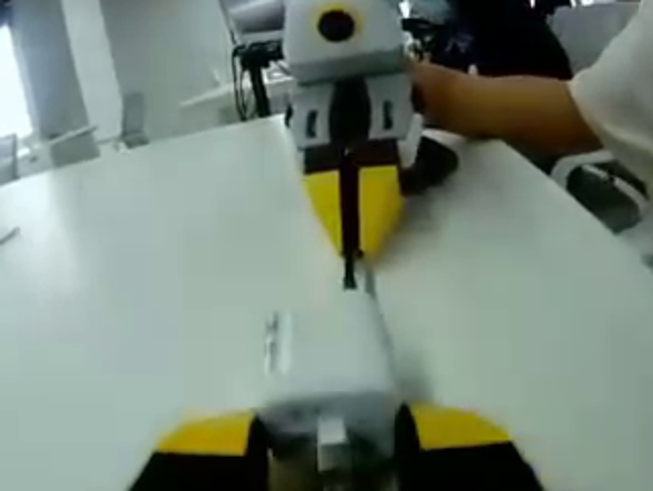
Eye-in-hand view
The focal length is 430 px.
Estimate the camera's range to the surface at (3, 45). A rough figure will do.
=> Looks like 408 centimeters.
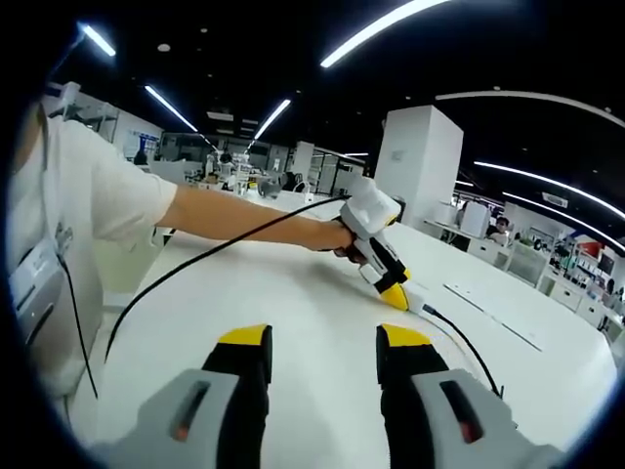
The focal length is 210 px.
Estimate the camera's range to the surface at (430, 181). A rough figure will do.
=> Looks like 275 centimeters.
